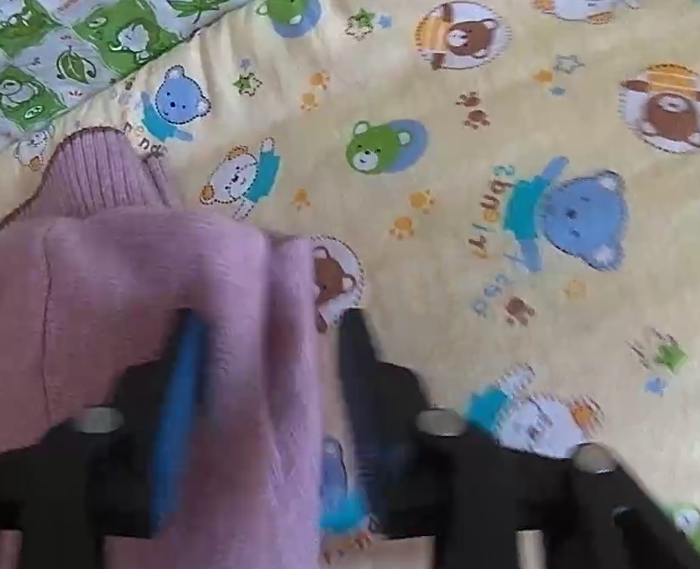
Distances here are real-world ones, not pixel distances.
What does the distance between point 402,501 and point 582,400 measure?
0.205 ft

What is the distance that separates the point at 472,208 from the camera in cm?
14.0

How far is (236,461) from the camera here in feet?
0.409

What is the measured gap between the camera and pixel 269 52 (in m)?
0.182

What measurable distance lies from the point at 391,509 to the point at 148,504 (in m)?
0.038

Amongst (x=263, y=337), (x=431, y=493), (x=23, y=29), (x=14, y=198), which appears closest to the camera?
(x=431, y=493)

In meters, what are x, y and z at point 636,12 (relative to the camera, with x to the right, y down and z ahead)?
(0.094, -0.078, 0.130)

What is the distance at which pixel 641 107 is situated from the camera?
12.5cm

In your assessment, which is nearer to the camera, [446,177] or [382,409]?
[382,409]

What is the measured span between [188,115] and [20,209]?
103 mm

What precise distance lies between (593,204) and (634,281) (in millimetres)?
23

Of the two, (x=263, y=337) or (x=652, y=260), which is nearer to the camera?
(x=652, y=260)

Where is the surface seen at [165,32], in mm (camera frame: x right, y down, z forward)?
(-77, -107, 195)

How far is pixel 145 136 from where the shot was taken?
20.4cm

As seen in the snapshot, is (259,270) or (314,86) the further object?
(314,86)

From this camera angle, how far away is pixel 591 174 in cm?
12.7

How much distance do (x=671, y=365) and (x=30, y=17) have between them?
0.257 m

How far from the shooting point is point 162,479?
79 mm

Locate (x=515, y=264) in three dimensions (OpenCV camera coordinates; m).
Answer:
(0.043, -0.004, 0.131)

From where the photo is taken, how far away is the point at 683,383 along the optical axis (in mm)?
110

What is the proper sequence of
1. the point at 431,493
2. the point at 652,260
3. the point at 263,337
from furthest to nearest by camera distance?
the point at 263,337
the point at 652,260
the point at 431,493

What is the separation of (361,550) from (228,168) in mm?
139

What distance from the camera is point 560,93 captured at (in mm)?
137
